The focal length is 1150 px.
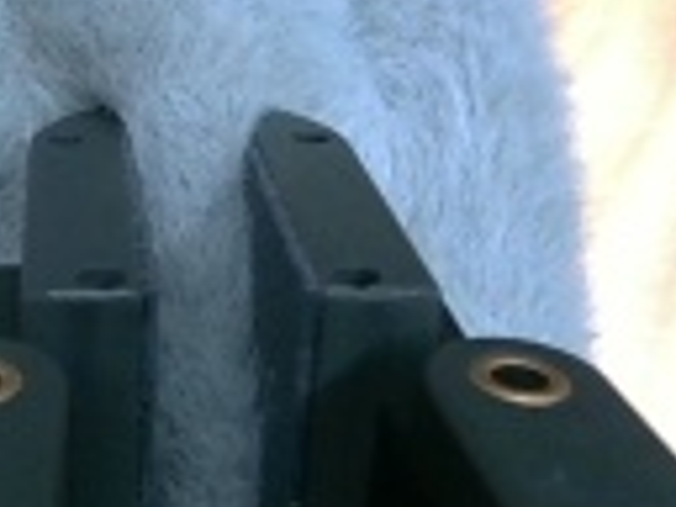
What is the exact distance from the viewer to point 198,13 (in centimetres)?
13.1

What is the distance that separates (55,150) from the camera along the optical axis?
10.9 centimetres

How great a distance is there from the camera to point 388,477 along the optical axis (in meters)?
0.085

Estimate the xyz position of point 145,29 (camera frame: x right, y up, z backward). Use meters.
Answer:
(-0.022, 0.025, -0.127)

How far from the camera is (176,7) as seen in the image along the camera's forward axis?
129 mm

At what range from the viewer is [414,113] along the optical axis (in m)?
0.152

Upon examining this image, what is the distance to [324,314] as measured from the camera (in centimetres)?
8.6

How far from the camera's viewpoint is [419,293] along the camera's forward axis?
8.7 cm

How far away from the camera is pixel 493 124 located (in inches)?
6.13

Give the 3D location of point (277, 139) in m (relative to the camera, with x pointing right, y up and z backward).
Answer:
(-0.006, 0.011, -0.114)

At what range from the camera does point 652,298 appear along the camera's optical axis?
0.170m

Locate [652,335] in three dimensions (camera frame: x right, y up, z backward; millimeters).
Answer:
(41, -11, -167)
